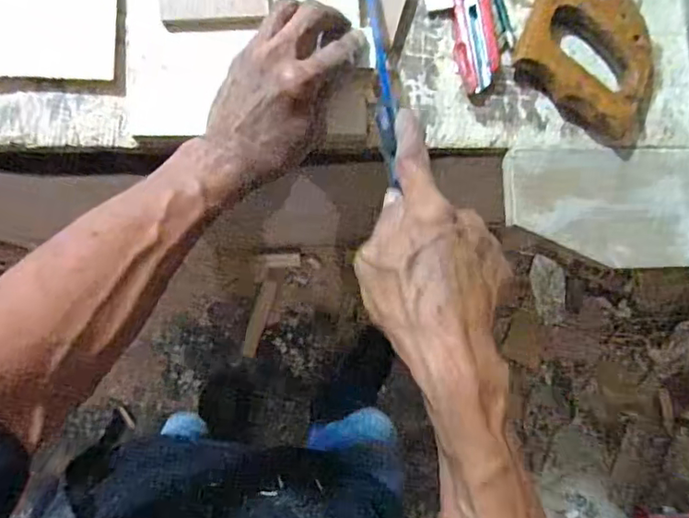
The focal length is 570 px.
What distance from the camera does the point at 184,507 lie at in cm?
38.2

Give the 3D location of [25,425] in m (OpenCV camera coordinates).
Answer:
(-0.143, 0.074, 0.250)

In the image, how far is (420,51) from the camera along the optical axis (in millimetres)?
468

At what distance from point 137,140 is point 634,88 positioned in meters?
0.401

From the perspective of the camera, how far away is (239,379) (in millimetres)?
1244

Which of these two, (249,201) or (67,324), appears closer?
(67,324)

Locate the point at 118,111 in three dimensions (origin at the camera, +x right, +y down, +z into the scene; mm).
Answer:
(-170, -110, 419)

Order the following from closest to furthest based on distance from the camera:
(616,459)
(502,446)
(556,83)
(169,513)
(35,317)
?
(35,317)
(502,446)
(169,513)
(556,83)
(616,459)

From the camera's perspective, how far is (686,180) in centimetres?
50.4

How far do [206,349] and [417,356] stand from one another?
1.014 m

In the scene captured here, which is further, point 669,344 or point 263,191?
point 669,344

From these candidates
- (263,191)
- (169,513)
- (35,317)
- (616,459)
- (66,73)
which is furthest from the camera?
(616,459)

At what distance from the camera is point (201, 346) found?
1239 mm

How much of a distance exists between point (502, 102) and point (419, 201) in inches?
7.99

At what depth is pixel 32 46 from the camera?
0.403 metres

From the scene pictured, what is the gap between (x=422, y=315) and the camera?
0.297m

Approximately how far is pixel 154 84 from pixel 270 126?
0.350 ft

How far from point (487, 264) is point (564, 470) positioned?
1210mm

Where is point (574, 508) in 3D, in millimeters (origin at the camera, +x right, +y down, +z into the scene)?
(517, 563, 1330)

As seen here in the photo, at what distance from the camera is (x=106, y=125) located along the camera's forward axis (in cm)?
41.6

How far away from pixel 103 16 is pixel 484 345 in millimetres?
357

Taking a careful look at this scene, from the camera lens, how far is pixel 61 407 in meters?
0.268

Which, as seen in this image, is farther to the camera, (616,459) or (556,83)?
(616,459)
